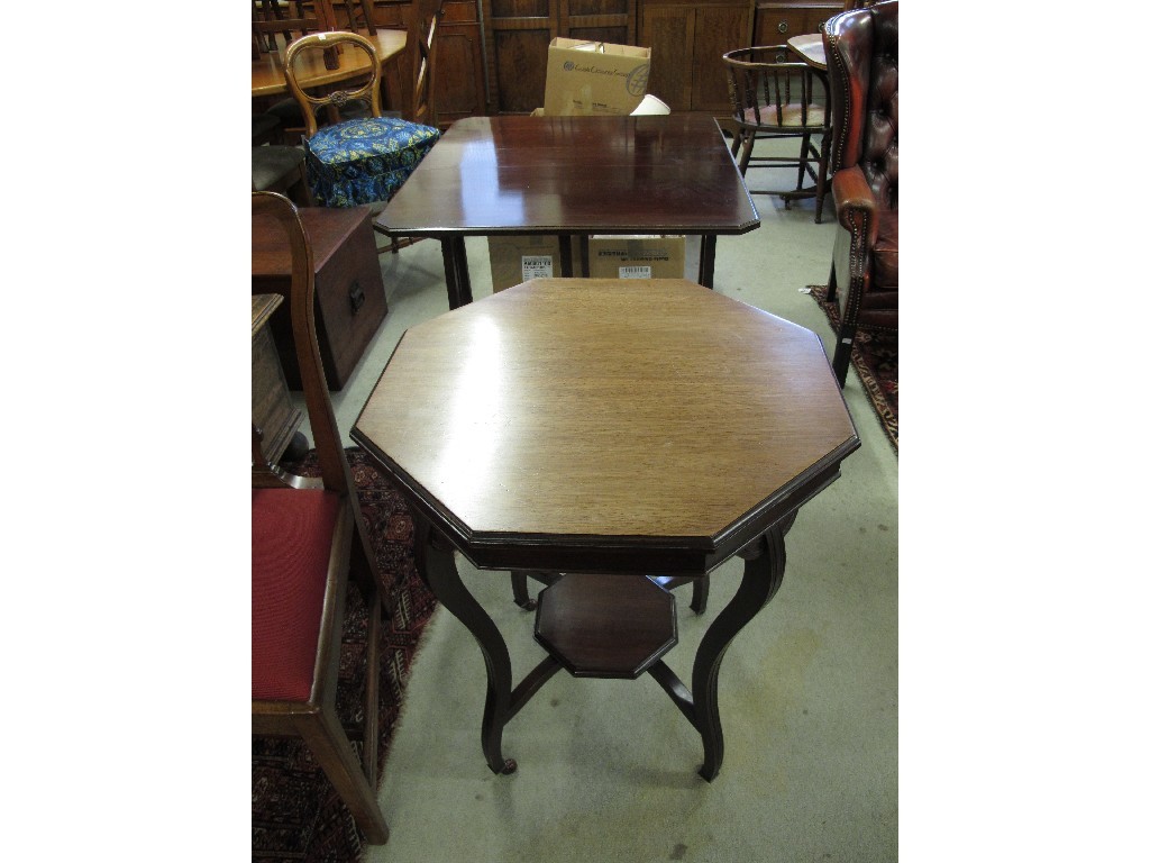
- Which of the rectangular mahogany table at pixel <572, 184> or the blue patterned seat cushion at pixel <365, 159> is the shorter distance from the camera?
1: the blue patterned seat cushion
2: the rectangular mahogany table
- 2
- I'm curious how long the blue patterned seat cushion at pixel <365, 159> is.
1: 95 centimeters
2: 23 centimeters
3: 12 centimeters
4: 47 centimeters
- 4
